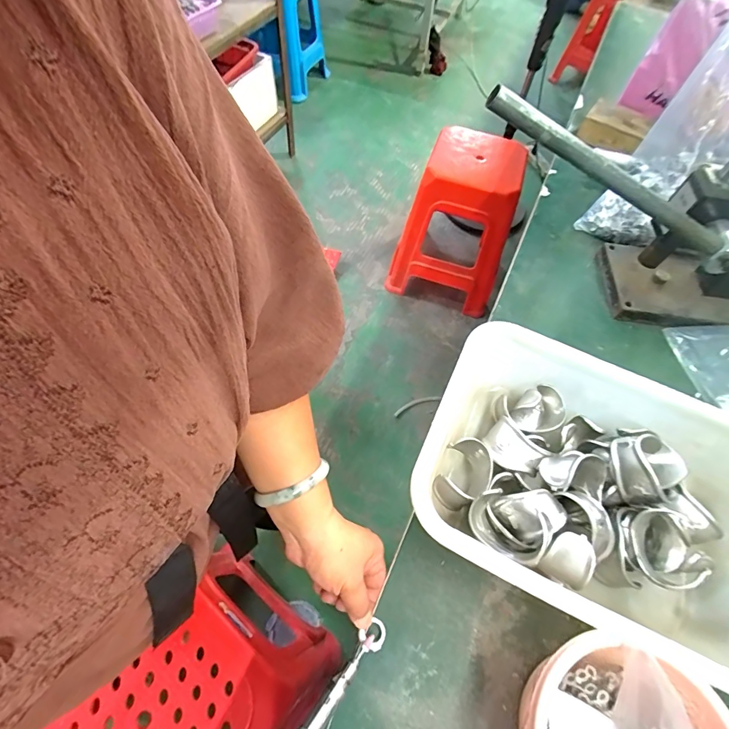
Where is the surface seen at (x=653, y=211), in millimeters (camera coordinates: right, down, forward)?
(297, -158, 410)

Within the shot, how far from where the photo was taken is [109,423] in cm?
14.7

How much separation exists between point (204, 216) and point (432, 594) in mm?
377

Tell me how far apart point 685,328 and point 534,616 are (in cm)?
44.2

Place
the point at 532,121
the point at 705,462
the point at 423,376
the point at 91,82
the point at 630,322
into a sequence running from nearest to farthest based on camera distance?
the point at 91,82
the point at 532,121
the point at 705,462
the point at 630,322
the point at 423,376

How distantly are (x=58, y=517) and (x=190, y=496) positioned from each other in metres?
0.05

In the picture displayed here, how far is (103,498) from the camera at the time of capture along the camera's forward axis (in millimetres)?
150

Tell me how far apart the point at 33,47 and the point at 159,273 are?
0.225ft

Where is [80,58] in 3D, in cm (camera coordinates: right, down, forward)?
(-8.3, -9.0, 11.7)

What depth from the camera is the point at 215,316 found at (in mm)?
176

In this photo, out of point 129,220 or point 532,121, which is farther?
point 532,121

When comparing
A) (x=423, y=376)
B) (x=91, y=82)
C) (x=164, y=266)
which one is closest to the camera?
(x=91, y=82)

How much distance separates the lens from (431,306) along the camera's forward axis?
4.957ft

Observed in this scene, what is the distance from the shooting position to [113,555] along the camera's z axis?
16.0 centimetres

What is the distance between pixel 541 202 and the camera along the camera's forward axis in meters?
0.70

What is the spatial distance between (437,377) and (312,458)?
1027 millimetres

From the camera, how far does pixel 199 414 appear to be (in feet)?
0.59

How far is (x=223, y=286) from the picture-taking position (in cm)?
17.2

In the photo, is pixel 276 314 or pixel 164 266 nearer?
pixel 164 266

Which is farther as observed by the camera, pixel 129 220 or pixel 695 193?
pixel 695 193

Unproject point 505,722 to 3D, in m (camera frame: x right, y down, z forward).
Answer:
(0.117, 0.298, 0.332)

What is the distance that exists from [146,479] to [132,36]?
159mm

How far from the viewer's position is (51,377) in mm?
132
